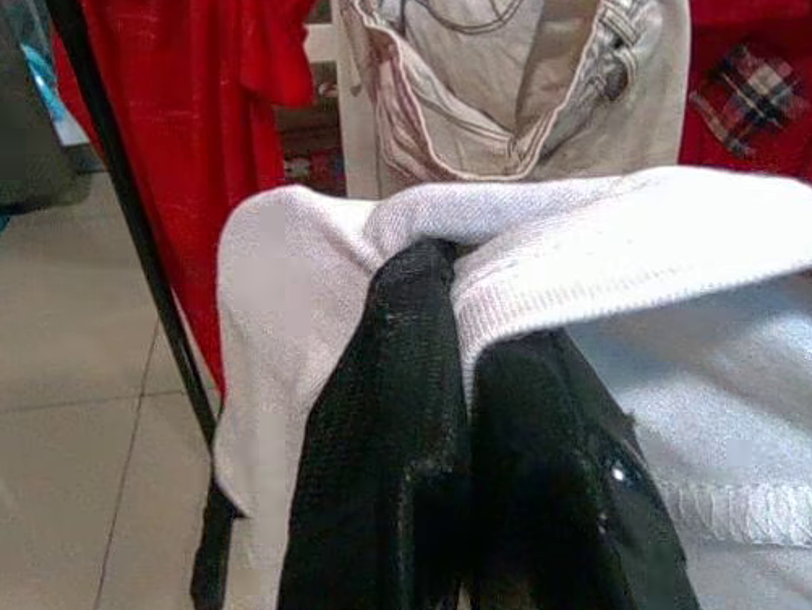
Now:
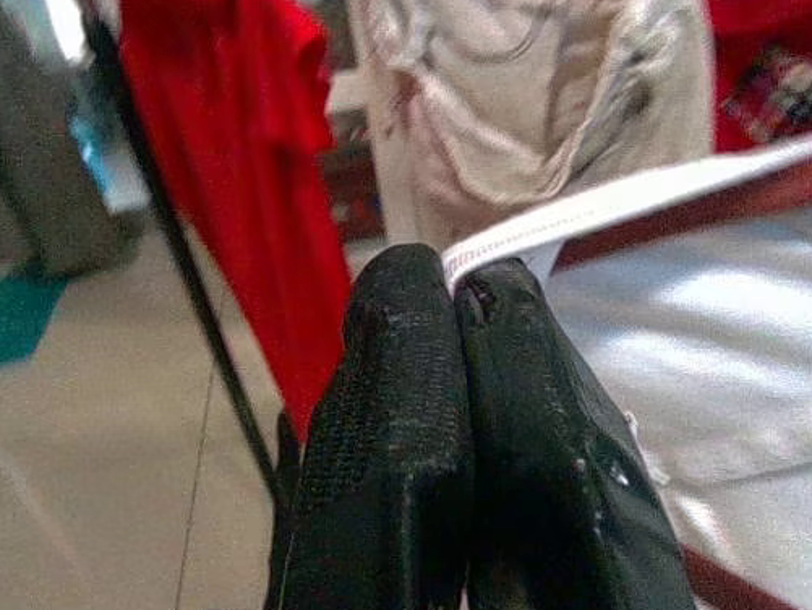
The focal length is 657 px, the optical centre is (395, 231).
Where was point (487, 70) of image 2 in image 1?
[462, 40]
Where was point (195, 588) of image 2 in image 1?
[126, 535]
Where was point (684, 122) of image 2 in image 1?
[657, 114]
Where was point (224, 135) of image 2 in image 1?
[185, 82]
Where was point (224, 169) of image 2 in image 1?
[183, 118]
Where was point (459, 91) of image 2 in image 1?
[432, 59]
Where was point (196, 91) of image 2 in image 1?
[158, 33]
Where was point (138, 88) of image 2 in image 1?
[96, 24]
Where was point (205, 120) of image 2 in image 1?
[165, 65]
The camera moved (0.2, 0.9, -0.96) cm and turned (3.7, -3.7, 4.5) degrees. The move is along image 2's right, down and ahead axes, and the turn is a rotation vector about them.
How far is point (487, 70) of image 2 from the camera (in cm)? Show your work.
Match in image 1: (462, 40)
Lens distortion: small
With the camera's turn undone = (462, 40) rotated by (-3.7, 3.7, -4.5) degrees = (490, 78)
Shift in y = 78 - 70 = 8 px, too small to triangulate
Depth by eye ≈ 62.1 cm
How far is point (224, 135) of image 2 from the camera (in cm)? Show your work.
Match in image 1: (185, 82)
Lens distortion: small
With the camera's turn undone = (185, 82) rotated by (-3.7, 3.7, -4.5) degrees = (224, 143)
Shift in y = 143 - 135 = 8 px, too small to triangulate
Depth by eye ≈ 59.6 cm
